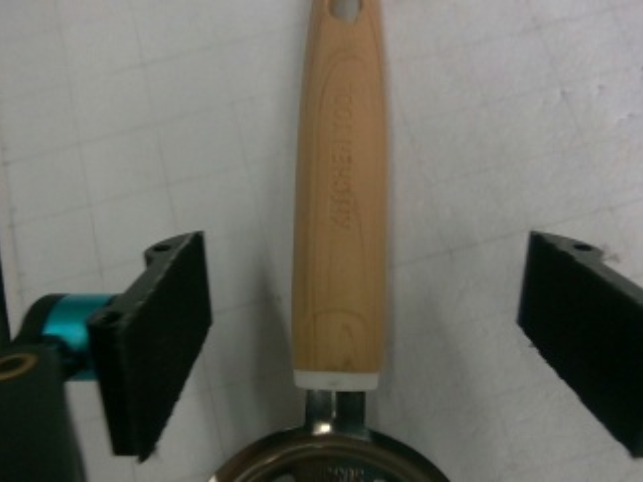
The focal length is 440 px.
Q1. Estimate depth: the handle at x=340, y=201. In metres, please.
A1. Estimated at 0.102 metres.

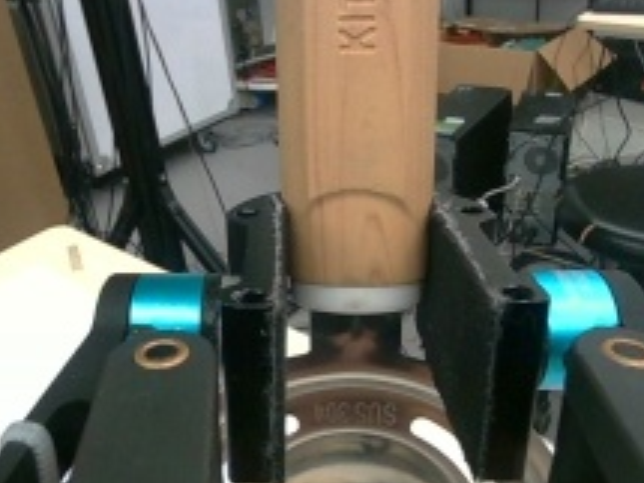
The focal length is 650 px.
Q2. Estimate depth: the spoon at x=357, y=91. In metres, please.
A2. Estimated at 0.096 metres.

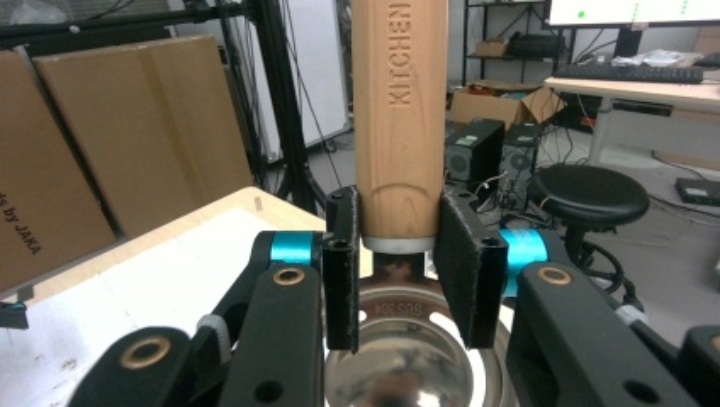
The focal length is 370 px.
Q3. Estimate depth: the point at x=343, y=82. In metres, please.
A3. Estimated at 2.638 metres.

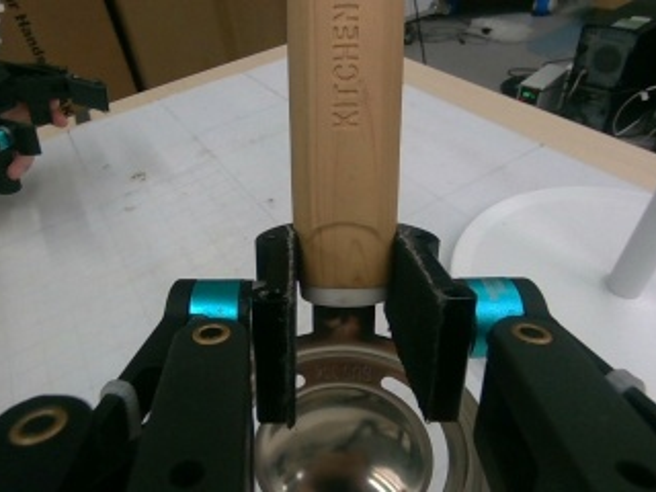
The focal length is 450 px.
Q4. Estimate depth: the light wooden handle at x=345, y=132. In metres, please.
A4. Estimated at 0.095 metres.

